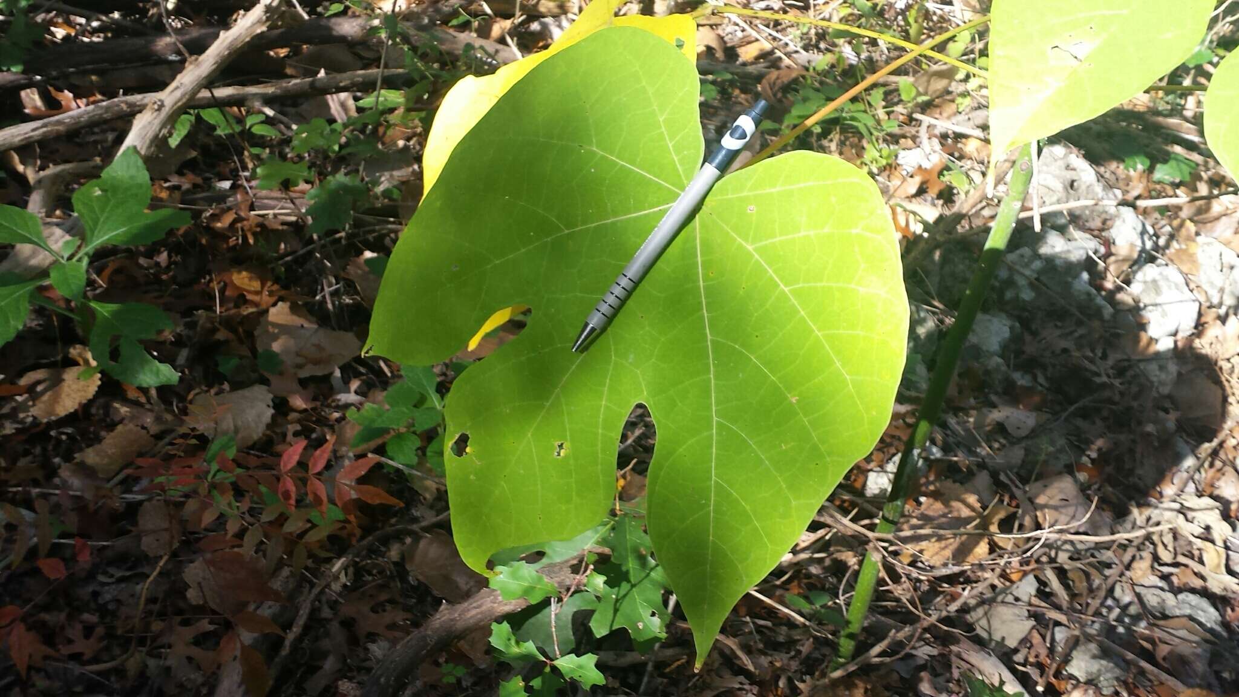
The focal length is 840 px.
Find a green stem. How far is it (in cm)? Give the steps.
Location: (936, 399)
Edge pixels: (835, 666), (1028, 145)
Apparent size = √((1028 − 835)² + (666 − 145)²) = 556 px
Actual size ≈ 32.6 cm
Depth = focal length × actual size / apparent size = 840 × 32.6 / 556 = 49.3 cm
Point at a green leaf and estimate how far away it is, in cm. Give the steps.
Location: (682, 345)
Edge pixels: (488, 112), (806, 524)
Apparent size = √((806 − 488)² + (524 − 112)²) = 520 px
Actual size ≈ 22.8 cm
Depth = focal length × actual size / apparent size = 840 × 22.8 / 520 = 36.8 cm
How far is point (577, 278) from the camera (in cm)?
37.4
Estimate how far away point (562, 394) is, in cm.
37.0
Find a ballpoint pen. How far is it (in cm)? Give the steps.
Location: (669, 229)
Edge pixels: (575, 350), (763, 100)
Apparent size = √((763 − 575)² + (350 − 100)²) = 313 px
Actual size ≈ 13.6 cm
Depth = focal length × actual size / apparent size = 840 × 13.6 / 313 = 36.5 cm
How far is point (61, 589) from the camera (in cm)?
66.2
